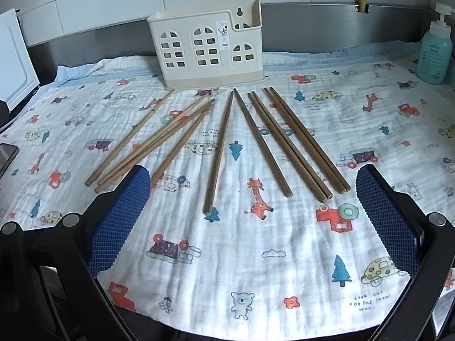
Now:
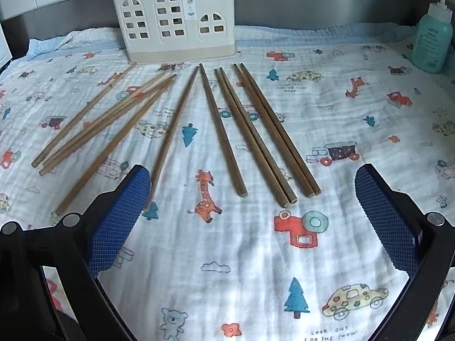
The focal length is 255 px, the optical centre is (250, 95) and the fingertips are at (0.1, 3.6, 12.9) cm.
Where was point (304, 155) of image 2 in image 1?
[334, 161]
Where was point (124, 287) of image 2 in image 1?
[195, 279]
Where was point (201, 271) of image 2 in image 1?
[262, 258]
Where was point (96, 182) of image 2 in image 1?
[156, 195]
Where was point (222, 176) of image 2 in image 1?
[269, 182]
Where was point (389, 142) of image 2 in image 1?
[402, 146]
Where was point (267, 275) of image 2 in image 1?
[315, 255]
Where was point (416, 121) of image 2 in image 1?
[423, 127]
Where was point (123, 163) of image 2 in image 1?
[180, 177]
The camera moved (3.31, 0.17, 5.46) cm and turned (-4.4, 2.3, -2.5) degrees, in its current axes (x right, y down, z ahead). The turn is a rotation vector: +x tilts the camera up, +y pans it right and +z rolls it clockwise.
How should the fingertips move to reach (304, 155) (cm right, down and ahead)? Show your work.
Same point in image 1: (334, 161)
Lens distortion: too large to triangulate
Depth ≈ 24.8 cm
Right of the camera ≈ 5.4 cm
Down from the camera ≈ 6.0 cm
From the fingertips = (right, down, depth) - fingertips = (5.4, 6.0, 24.8) - (0.1, 3.6, 12.9) = (5.3, 2.4, 11.9) cm
Would closing now pinch that exact spot? no
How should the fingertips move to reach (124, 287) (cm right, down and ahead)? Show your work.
Same point in image 1: (195, 279)
Lens distortion: too large to triangulate
Depth ≈ 13.5 cm
Right of the camera ≈ -9.7 cm
Down from the camera ≈ 14.7 cm
From the fingertips = (right, down, depth) - fingertips = (-9.7, 14.7, 13.5) - (0.1, 3.6, 12.9) = (-9.8, 11.1, 0.6) cm
Would closing now pinch that exact spot? no
